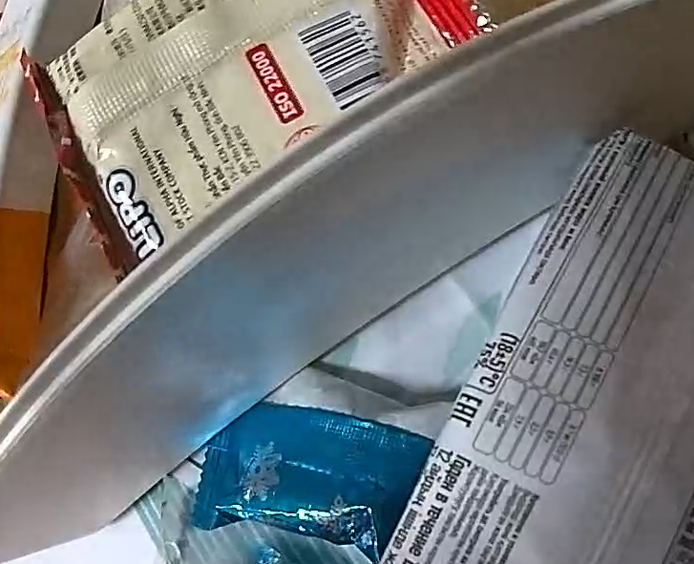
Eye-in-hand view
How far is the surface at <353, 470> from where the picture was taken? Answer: 12.7 cm
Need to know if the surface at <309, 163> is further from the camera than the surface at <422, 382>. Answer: no
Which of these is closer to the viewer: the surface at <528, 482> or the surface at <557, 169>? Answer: the surface at <528, 482>
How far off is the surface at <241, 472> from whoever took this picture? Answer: 13.7 cm
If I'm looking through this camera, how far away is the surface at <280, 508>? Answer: 12.8 cm
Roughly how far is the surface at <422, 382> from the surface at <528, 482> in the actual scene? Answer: 5.7 cm
